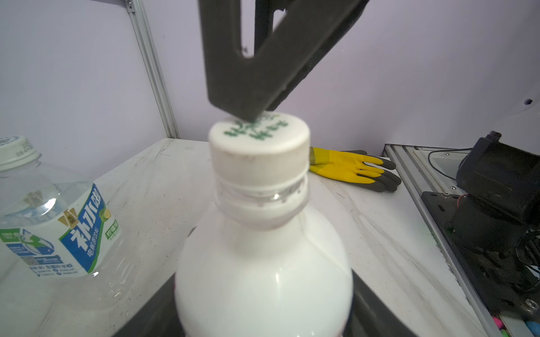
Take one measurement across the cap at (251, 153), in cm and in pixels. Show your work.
Physical span ≈ 2.7 cm
Edge pixels: (212, 160), (309, 145)
Apparent span = √((309 - 212)² + (160 - 145)²) = 98 px
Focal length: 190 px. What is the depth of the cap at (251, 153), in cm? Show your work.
Distance from the camera = focal length × physical span / apparent span = 190 × 2.7 / 98 = 5.2 cm
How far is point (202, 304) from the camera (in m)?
0.060
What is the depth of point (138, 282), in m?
0.258
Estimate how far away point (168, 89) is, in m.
0.647
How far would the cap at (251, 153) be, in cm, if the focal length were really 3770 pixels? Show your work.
Distance from the camera = focal length × physical span / apparent span = 3770 × 2.7 / 98 = 103.9 cm
